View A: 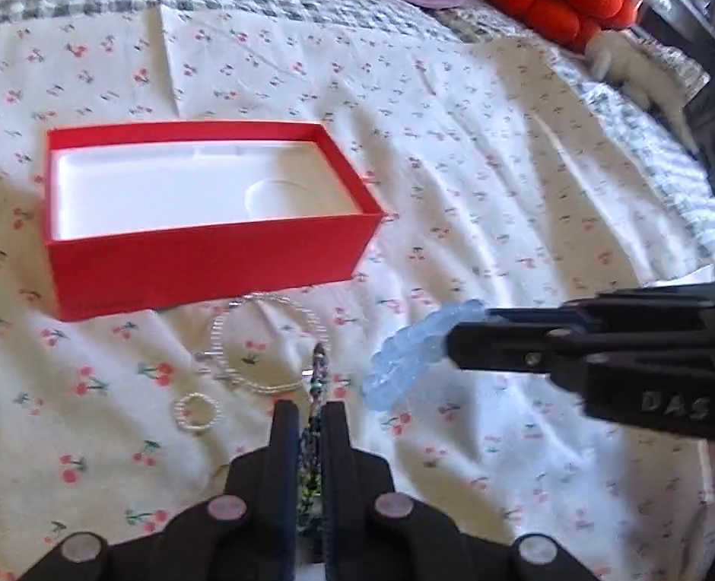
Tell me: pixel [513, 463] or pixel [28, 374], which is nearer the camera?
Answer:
pixel [28, 374]
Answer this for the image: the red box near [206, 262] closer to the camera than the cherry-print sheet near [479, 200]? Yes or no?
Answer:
yes
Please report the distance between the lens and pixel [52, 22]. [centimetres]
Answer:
29.5
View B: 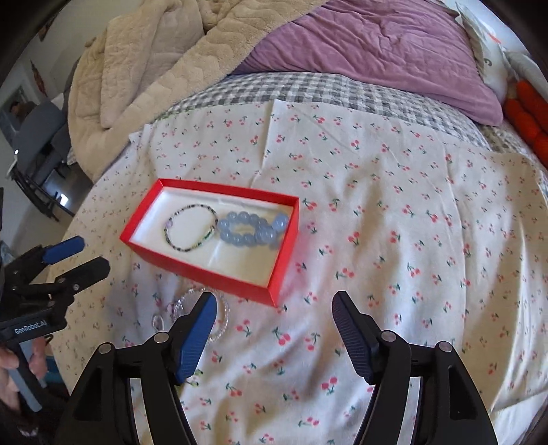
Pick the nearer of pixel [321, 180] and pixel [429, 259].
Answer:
pixel [429, 259]
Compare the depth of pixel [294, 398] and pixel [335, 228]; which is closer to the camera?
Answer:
pixel [294, 398]
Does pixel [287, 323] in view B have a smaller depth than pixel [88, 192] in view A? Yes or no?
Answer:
yes
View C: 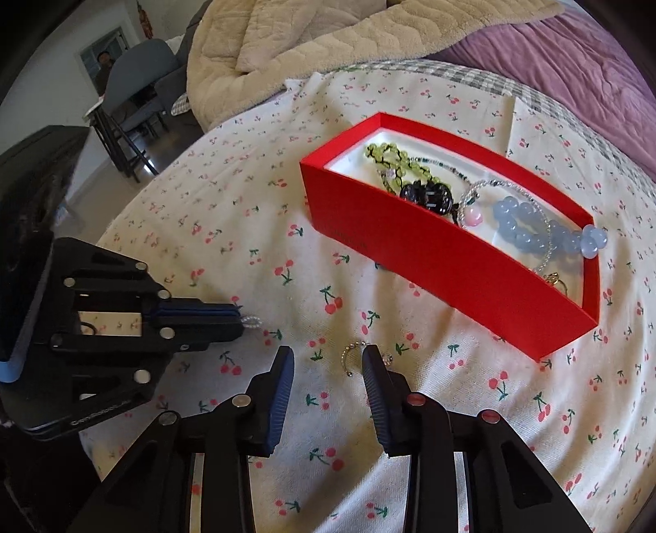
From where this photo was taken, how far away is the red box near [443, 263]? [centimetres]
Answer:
11.7
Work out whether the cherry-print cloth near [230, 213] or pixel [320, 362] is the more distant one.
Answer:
cherry-print cloth near [230, 213]
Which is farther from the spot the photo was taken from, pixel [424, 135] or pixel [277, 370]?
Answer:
pixel [424, 135]
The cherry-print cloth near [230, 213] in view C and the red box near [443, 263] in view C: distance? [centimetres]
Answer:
18.4
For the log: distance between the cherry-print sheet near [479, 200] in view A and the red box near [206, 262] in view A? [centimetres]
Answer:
26.9
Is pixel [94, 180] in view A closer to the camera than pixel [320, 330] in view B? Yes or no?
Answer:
no
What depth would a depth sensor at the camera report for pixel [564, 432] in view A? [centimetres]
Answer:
27.9
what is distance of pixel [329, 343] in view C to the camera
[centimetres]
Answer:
13.9
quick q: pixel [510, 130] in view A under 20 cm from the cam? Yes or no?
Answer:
no
